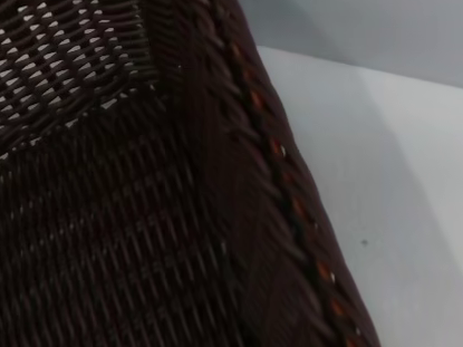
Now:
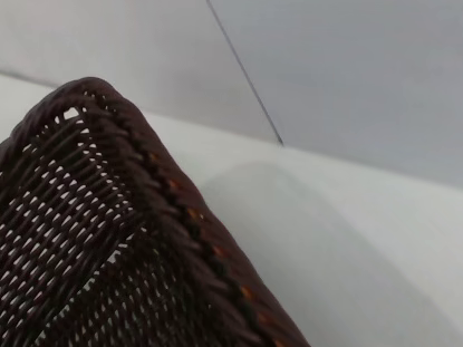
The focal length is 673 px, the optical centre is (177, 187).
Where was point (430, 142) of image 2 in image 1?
[307, 9]
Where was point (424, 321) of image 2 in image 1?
hidden
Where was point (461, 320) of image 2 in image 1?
[344, 207]
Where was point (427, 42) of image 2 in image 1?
out of view
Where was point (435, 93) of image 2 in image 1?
out of view
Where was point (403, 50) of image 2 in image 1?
out of view
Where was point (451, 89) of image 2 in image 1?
out of view
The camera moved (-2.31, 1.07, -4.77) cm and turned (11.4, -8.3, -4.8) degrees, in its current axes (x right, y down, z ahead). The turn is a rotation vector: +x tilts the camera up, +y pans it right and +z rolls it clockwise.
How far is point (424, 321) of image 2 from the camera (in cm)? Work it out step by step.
In image 1: hidden, so can't triangulate
Estimated depth ≈ 32.9 cm
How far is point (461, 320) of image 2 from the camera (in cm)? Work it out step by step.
In image 1: (344, 207)
Lens distortion: small
Corrected for the turn = (344, 207) rotated by (-11.4, 8.3, 4.8) degrees = (451, 368)
Disparity in y = 368 - 320 = 48 px
Pixels from centre = 368 - 187 = 181 px
Depth = (focal length * move down - pixels from centre * move ahead) / disparity = (673 * 1.07 - 181 * (-4.77)) / 48 = (720.11 - (-863.37)) / 48 = 1583.48 / 48 = 33.0 cm
